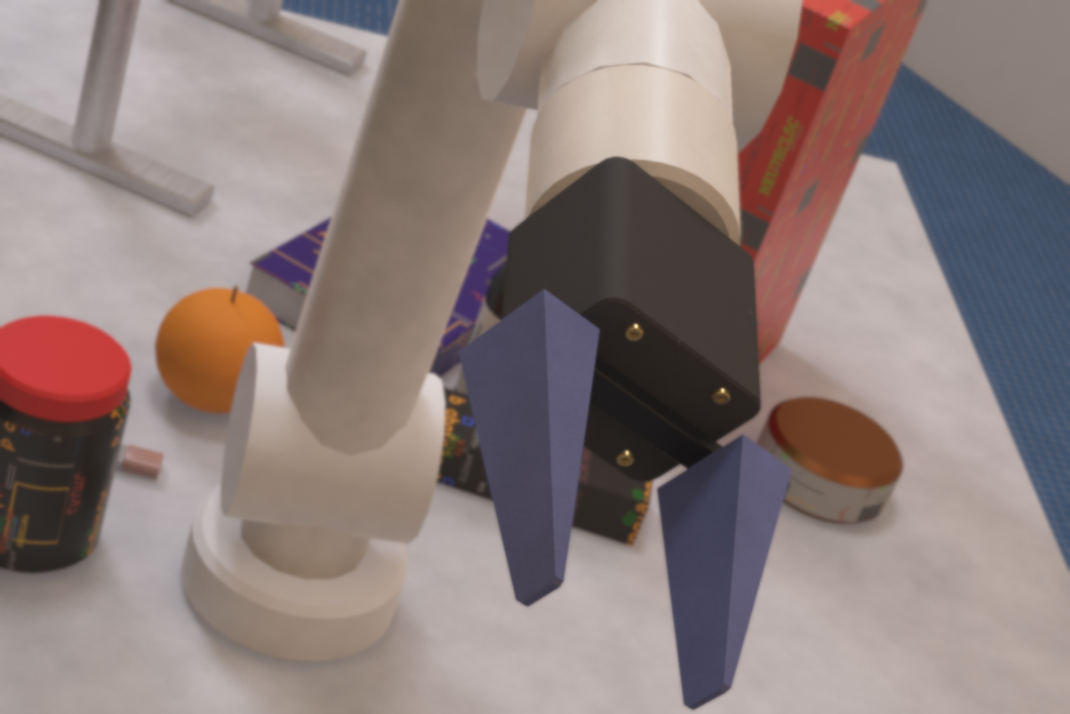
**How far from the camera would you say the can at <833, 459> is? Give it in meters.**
Around 1.170 m

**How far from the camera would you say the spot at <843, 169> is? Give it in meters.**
Around 1.229 m

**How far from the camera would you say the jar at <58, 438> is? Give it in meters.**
Around 0.898 m

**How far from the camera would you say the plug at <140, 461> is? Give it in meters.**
Around 1.026 m

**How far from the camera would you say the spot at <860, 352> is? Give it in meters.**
Around 1.359 m

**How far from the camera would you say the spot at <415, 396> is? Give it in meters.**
Around 0.901 m

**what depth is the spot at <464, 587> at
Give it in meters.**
Around 1.032 m

